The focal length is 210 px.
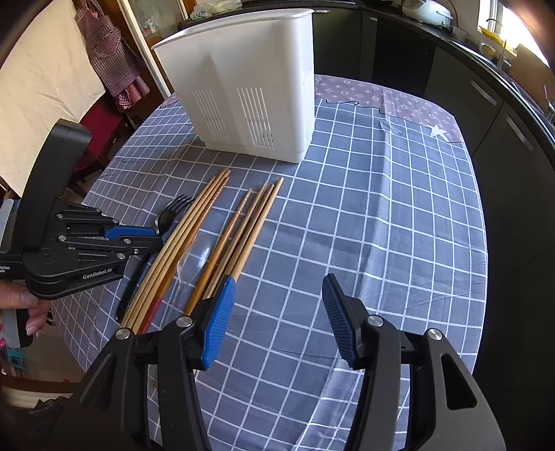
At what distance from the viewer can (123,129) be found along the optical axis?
3.580ft

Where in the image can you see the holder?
(250, 87)

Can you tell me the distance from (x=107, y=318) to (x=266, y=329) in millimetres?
195

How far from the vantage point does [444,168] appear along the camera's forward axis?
20.2 cm

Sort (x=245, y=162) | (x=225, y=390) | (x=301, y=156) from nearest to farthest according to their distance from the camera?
(x=225, y=390) → (x=301, y=156) → (x=245, y=162)

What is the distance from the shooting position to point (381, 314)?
5.97 inches

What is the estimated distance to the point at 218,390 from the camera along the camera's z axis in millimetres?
140

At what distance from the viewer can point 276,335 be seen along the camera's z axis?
158 millimetres

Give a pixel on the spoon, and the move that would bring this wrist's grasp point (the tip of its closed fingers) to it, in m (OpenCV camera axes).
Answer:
[196, 253], offset (-0.078, -0.013, 0.068)

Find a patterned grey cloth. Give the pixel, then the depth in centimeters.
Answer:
(399, 101), 26.9 centimeters

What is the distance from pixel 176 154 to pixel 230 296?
0.247m

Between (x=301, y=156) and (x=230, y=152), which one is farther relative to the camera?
(x=230, y=152)

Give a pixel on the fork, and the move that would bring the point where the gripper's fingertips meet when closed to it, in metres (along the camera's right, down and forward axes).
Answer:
[172, 212], offset (-0.117, -0.055, 0.089)

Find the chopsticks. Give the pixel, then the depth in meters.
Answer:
(243, 226), 0.200 meters

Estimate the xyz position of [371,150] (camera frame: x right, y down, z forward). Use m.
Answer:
(0.114, -0.094, 0.224)

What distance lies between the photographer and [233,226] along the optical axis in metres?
0.203

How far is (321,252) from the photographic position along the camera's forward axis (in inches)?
7.19

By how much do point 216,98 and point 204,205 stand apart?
0.111m

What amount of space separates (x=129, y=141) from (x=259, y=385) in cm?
44.7

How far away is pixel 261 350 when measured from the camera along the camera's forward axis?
0.503 ft

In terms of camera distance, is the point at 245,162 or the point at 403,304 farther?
the point at 245,162

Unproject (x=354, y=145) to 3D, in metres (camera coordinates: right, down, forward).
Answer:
(0.095, -0.100, 0.231)
